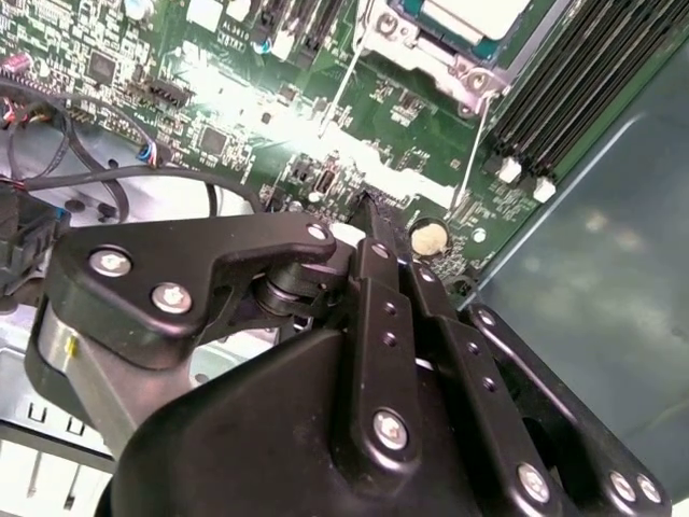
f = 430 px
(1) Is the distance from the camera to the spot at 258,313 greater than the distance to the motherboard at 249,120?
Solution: Nope
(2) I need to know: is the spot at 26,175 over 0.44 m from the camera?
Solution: Nope
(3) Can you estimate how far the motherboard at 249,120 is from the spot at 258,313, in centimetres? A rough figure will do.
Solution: 13 cm
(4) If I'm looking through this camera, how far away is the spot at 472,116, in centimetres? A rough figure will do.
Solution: 20 cm
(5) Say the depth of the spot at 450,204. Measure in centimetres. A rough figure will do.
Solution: 23 cm
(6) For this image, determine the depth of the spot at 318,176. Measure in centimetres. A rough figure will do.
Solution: 22 cm
